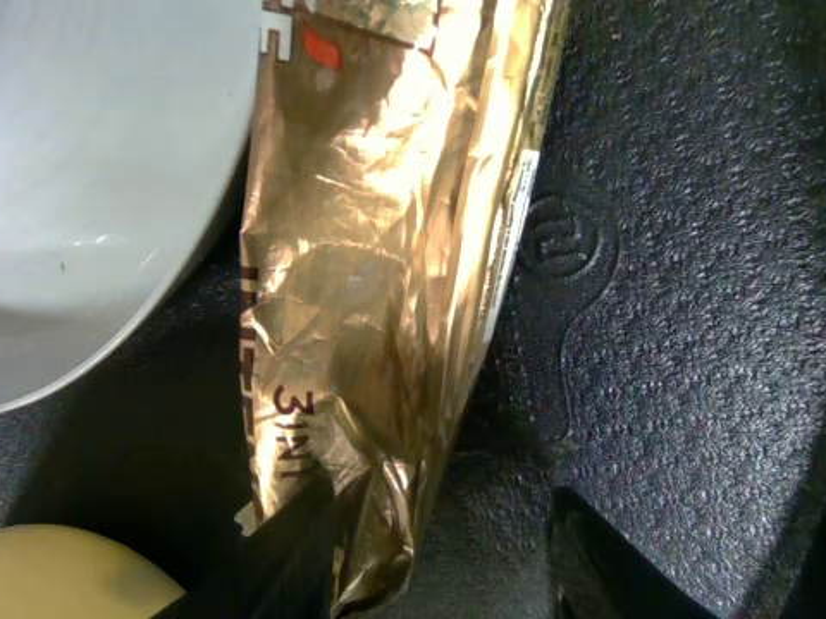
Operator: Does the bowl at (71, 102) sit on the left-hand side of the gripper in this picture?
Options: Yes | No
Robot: Yes
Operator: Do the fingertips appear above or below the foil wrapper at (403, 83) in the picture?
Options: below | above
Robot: below
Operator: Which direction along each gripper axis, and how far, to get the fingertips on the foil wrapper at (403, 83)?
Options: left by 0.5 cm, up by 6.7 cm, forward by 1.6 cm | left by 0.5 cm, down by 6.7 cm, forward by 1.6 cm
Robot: left by 0.5 cm, up by 6.7 cm, forward by 1.6 cm
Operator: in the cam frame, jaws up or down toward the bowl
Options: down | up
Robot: up
